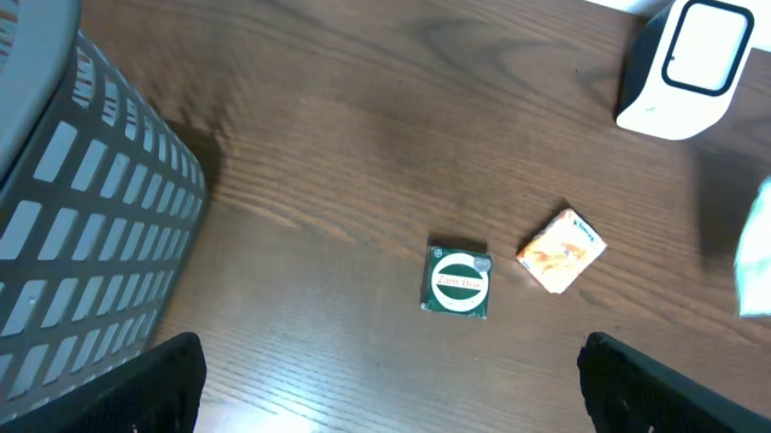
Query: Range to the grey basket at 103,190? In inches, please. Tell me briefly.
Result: It's 8.2 inches away.
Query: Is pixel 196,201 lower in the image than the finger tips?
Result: No.
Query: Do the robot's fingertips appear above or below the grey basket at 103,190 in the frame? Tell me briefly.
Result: In the frame, the robot's fingertips are below the grey basket at 103,190.
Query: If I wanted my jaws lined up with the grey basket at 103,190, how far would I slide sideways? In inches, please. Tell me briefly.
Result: Best guess: 6.0 inches to the left.
